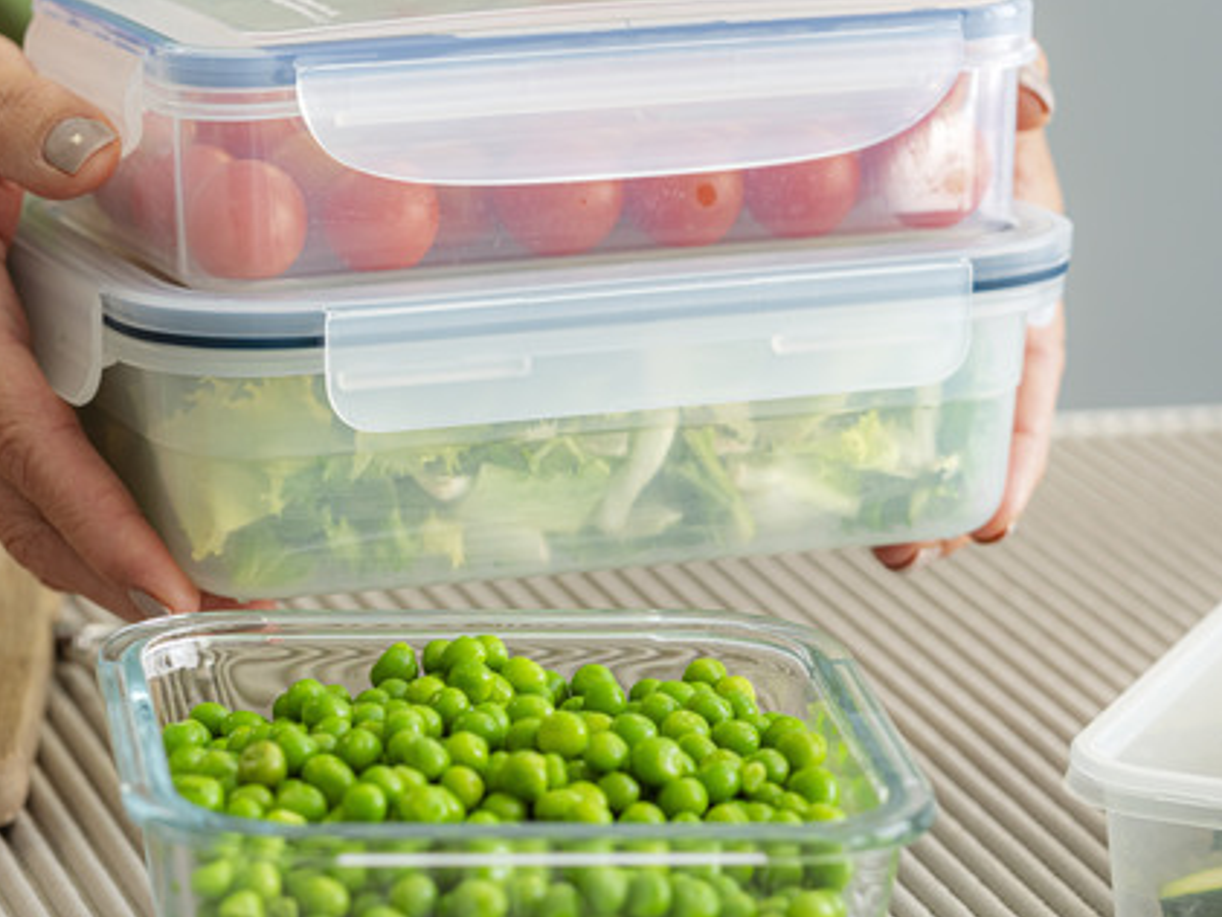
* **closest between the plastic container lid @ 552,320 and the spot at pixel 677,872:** the spot at pixel 677,872
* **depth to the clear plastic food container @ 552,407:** 71.5 cm
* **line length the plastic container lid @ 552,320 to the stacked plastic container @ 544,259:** 1.7 cm
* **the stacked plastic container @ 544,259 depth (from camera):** 71.8 cm
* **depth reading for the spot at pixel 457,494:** 71.9 cm
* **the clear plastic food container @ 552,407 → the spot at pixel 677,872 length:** 13.5 cm
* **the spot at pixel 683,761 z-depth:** 63.2 cm
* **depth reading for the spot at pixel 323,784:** 63.0 cm
